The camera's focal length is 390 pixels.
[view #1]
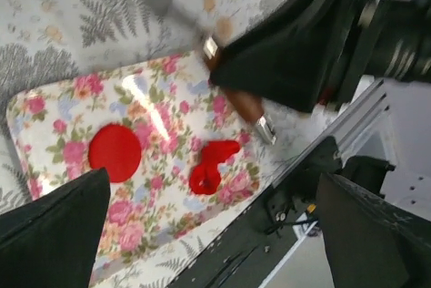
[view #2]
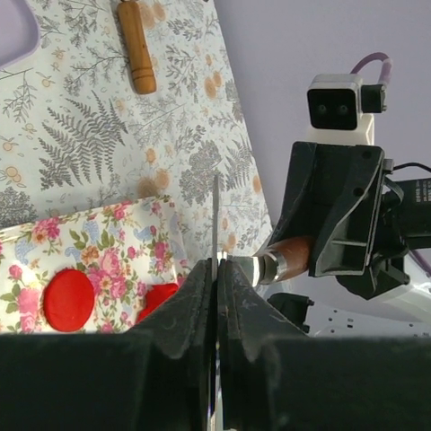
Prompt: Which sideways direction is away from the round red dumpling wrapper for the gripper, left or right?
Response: right

